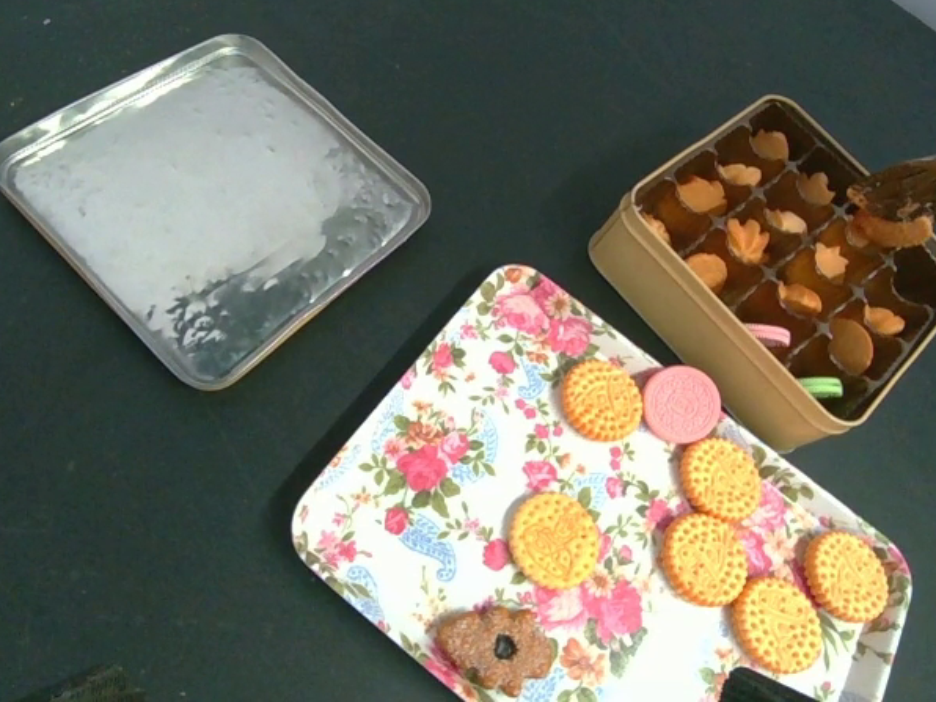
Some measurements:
Vertical direction in the photo, the orange swirl cookie at (704, 559) to the floral tray at (467, 443): up.
Left/right direction to push the pink cookie at (680, 394) to the floral tray at (467, 443): left.
The orange swirl cookie at (704, 559) is placed, relative to the floral tray at (467, 443), to the right in this shot.
In this shot, the vertical image direction of the orange swirl cookie at (704, 559) with respect to the pink cookie at (680, 394) is down.
